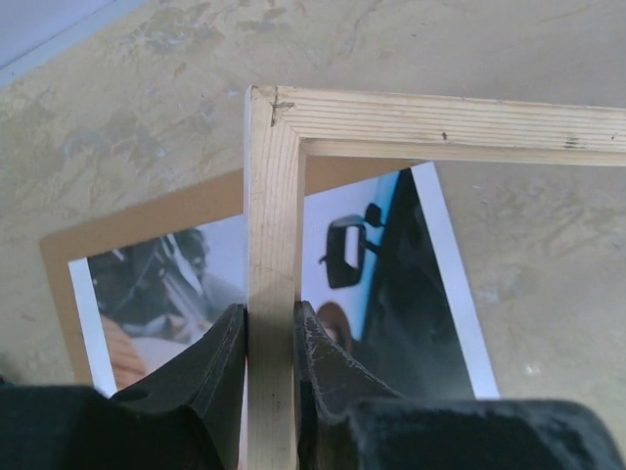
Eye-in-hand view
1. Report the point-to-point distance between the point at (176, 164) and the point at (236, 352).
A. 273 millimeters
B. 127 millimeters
A
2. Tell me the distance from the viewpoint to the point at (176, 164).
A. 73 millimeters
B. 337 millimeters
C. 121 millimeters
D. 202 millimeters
B
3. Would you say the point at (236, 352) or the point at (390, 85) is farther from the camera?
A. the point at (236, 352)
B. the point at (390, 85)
B
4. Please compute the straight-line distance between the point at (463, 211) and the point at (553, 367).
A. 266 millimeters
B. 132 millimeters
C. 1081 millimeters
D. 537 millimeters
B
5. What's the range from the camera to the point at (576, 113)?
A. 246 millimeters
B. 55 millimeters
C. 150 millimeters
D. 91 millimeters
C
